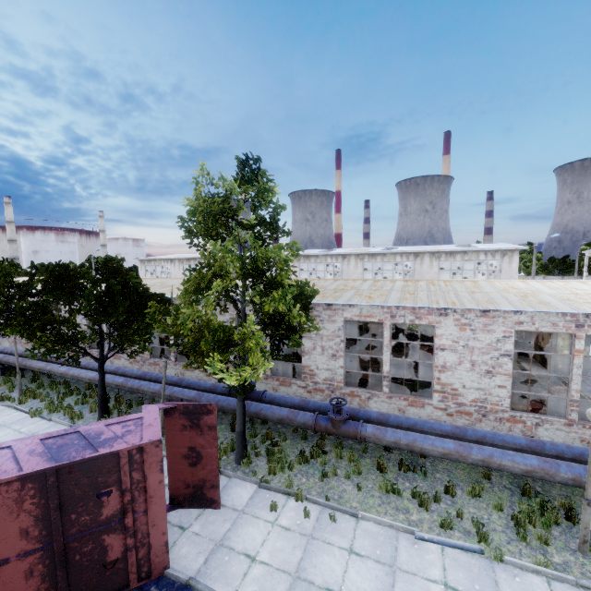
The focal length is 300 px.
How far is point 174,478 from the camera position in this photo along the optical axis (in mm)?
8047

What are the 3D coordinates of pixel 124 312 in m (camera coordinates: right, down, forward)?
(-7.10, 0.71, 12.25)

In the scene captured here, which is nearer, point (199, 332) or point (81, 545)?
point (81, 545)

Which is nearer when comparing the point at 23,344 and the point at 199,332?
the point at 199,332

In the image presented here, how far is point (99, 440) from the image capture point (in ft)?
20.1

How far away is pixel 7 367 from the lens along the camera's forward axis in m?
18.8

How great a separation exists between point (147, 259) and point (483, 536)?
5078 cm

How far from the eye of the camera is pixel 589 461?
6629mm

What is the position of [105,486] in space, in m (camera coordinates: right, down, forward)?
(-3.73, 3.74, 5.80)

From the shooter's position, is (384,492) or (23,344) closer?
(384,492)

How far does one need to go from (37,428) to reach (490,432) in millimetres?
17419

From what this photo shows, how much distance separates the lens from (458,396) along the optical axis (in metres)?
11.7

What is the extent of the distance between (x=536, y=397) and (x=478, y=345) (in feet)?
21.8

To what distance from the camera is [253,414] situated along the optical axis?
450 inches

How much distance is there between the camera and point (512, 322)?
10734mm

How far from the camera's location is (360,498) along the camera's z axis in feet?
28.0

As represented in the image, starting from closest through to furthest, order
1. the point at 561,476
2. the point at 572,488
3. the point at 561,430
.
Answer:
1. the point at 561,476
2. the point at 572,488
3. the point at 561,430

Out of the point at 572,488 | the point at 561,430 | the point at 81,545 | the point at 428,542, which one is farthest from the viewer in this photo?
the point at 561,430

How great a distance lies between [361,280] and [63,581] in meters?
16.5

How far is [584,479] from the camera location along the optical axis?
766cm

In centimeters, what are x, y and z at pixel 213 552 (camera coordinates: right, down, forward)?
(-193, 606, 696)

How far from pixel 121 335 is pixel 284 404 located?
7253 millimetres

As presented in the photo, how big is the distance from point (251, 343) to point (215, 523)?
4.77m
